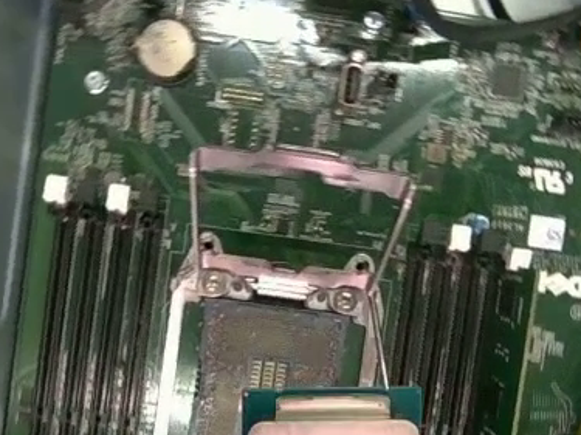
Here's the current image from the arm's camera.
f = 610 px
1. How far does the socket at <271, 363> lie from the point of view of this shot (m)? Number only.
0.218
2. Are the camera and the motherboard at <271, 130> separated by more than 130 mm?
yes
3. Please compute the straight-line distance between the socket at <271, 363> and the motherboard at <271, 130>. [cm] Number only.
8.4
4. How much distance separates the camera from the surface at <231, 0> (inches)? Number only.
8.8
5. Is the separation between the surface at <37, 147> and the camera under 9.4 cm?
no
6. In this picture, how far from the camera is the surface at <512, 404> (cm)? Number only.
19.3
